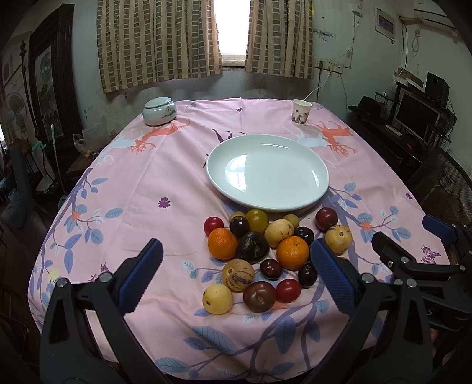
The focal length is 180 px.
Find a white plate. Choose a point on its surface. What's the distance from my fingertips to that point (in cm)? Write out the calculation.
Where the fingertips would meet: pixel (235, 234), depth ≈ 13.1 cm
White plate: pixel (267, 171), depth ≈ 38.9 cm
Ahead = object depth − fingertip depth = 38.9 − 13.1 = 25.8 cm
Right of the fingertips ≈ 6.8 cm
Down from the fingertips ≈ -6.9 cm
Distance = √(ahead² + right² + down²) = √(25.8² + 6.8² + (-6.9)²) = 27.6 cm
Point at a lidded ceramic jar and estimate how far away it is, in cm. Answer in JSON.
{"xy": [159, 111], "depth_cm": 57.8}
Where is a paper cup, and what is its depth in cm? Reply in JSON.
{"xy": [301, 112], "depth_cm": 55.5}
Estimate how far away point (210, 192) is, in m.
0.339
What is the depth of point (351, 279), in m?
0.064
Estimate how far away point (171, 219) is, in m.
0.301
